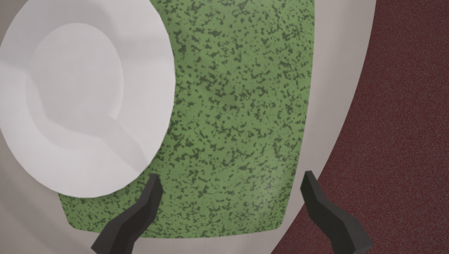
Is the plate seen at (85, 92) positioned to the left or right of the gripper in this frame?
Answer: That's left.
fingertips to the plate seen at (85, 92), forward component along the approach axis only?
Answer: 28 mm in the pointing direction.
